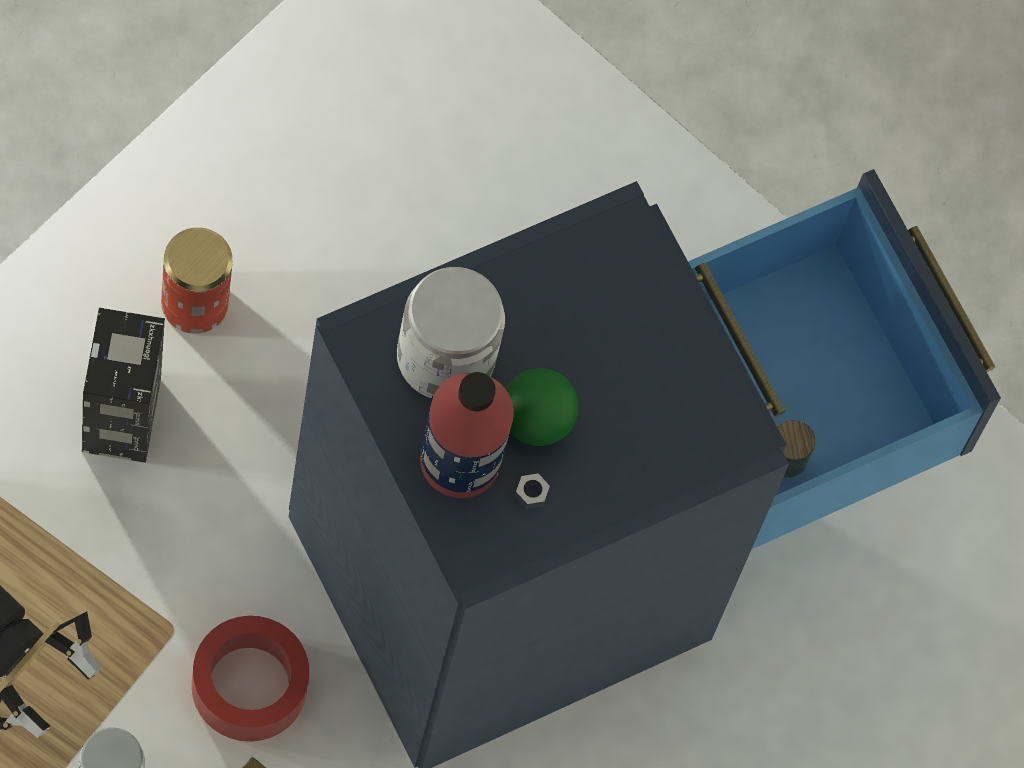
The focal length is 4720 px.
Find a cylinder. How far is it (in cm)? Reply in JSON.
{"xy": [797, 445], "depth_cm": 439.2}
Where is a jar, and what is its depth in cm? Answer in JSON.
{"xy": [449, 328], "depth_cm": 398.2}
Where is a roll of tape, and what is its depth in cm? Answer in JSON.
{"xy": [263, 640], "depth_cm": 449.1}
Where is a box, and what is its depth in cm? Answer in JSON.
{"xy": [122, 384], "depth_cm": 442.4}
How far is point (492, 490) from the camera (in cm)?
405.5
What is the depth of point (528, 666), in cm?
430.9
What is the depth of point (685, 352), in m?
4.116
